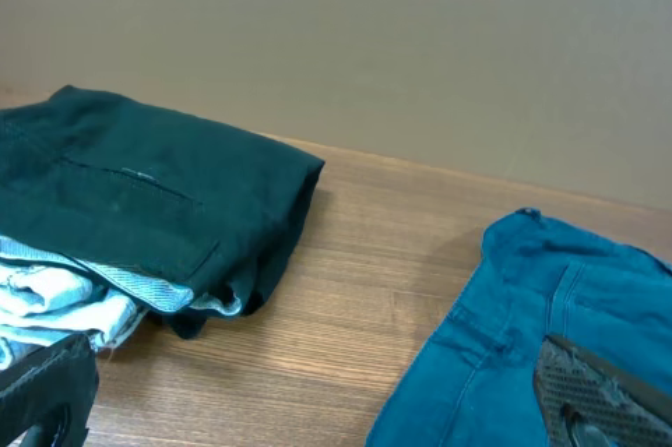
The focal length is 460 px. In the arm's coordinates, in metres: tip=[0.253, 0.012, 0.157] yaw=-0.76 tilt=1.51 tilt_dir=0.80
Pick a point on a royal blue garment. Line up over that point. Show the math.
Royal blue garment: pixel (565, 284)
Going straight down, the gripper lands: below the picture
Error right in the picture ≈ 0.249 m
Error up in the picture ≈ 0.243 m
Picture right, in the arm's axes = (cos(yaw), sin(yaw)) = (cos(-0.76), sin(-0.76)) = (0.725, -0.689)
Picture up, in the arm's axes = (-sin(yaw), cos(yaw)) = (0.689, 0.725)
Move = error right * picture right + error up * picture up = 0.249 * (0.725, -0.689) + 0.243 * (0.689, 0.725) = (0.348, 0.005) m
New position = tip + move = (0.253, 0.012) + (0.348, 0.005) = (0.601, 0.017) m
Distance to move = sqrt(0.348^2 + 0.005^2) = 0.348 m
Lined up before the move (within 0.02 m)? 0.348 >= 0.02, so no
